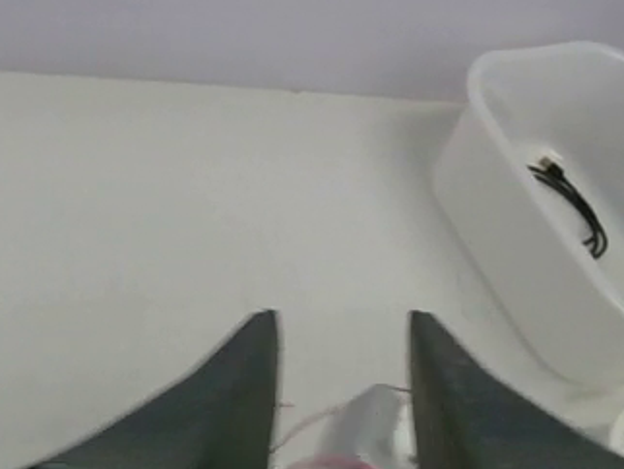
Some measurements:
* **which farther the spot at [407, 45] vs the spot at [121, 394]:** The spot at [407, 45]
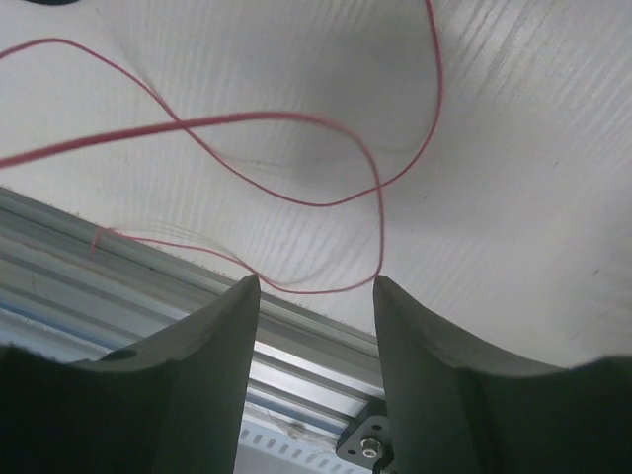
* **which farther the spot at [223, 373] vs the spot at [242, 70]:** The spot at [242, 70]
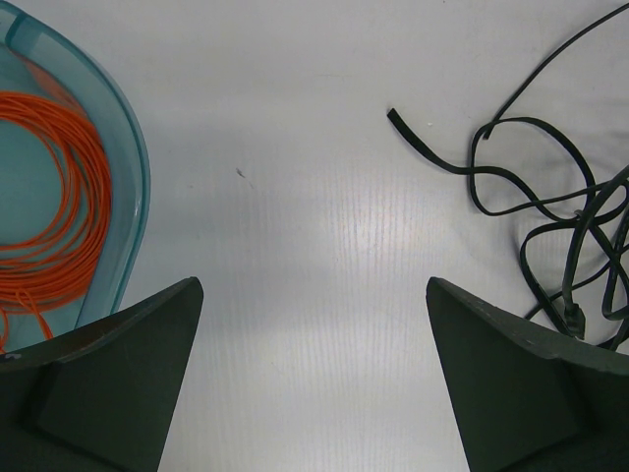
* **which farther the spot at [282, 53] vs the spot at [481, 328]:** The spot at [282, 53]
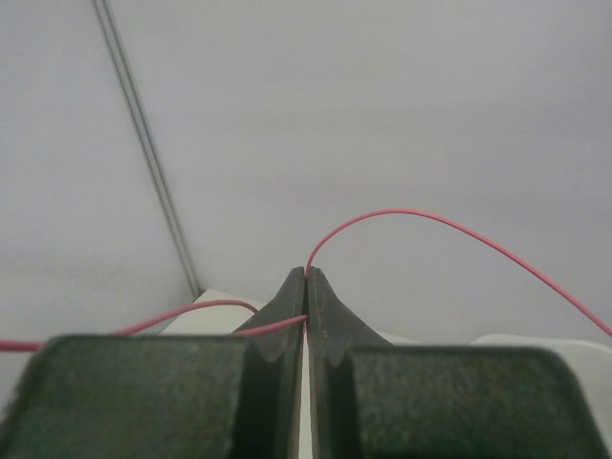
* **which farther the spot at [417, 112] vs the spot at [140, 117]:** The spot at [140, 117]
